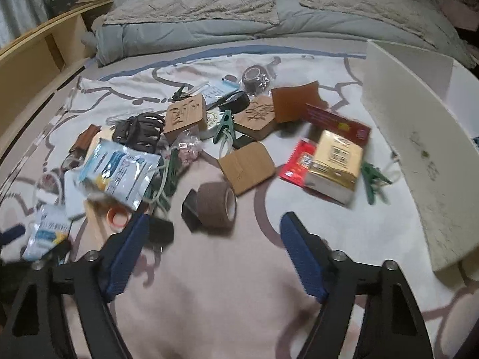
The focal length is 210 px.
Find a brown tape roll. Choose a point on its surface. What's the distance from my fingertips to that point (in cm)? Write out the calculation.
Where the fingertips would meet: pixel (216, 216), depth ~ 12.9 cm
Brown tape roll: pixel (216, 197), depth ~ 17.2 cm
Ahead = object depth - fingertip depth = 17.2 - 12.9 = 4.3 cm
Right of the fingertips ~ 0.0 cm
Down from the fingertips ~ -0.5 cm
Distance = sqrt(ahead**2 + right**2 + down**2) = sqrt(4.3**2 + 0.0**2 + (-0.5)**2) = 4.3 cm
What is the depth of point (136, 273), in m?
0.166
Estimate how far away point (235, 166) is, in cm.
21.4
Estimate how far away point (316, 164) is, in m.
0.183
